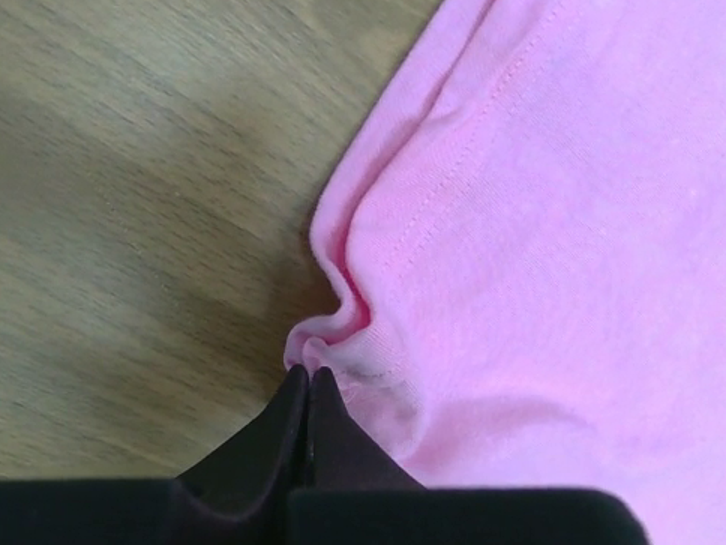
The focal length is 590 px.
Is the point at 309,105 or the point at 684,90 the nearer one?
the point at 309,105

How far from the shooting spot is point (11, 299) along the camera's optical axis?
138mm

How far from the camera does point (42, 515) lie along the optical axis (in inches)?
1.21

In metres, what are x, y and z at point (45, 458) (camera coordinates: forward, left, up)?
(0.147, 0.083, -0.049)

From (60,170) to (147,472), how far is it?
0.082m

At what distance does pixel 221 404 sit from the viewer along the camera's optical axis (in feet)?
0.513

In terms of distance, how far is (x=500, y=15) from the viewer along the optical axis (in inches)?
6.11

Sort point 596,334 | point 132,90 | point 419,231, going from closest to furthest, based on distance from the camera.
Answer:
point 132,90, point 419,231, point 596,334

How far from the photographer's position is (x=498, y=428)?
175 millimetres

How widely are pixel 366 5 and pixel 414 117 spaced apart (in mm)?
29

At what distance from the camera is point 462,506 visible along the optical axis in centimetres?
3.2

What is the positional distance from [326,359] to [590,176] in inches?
3.57

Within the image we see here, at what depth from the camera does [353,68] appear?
0.149 meters

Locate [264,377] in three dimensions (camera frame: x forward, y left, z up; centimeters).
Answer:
(15.8, 2.7, -2.9)

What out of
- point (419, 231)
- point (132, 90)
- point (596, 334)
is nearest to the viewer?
point (132, 90)

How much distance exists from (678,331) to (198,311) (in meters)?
0.148

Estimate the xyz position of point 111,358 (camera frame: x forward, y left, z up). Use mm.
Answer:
(147, 65, -22)

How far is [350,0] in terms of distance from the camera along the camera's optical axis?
0.478 feet

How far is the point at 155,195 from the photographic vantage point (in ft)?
0.467

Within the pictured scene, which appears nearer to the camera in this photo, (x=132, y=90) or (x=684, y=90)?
(x=132, y=90)

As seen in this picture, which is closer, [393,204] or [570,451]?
[393,204]

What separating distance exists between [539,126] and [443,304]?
0.179 feet
